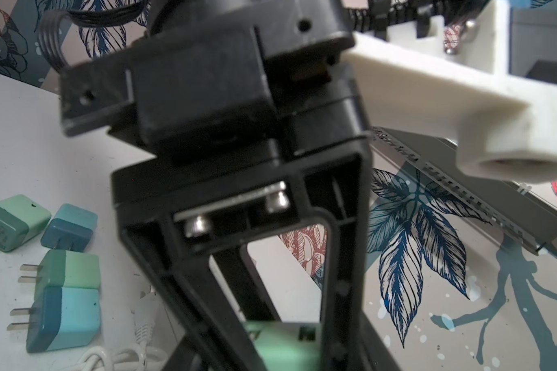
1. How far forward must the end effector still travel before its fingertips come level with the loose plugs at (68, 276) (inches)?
4.8
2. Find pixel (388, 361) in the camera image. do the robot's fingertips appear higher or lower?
Higher.
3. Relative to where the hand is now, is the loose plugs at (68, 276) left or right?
left
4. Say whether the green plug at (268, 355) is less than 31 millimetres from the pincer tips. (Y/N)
Y.
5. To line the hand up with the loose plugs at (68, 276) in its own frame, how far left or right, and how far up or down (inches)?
7.7 to the left, then 4.8 down
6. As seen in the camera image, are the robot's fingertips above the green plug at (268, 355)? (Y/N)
Y.
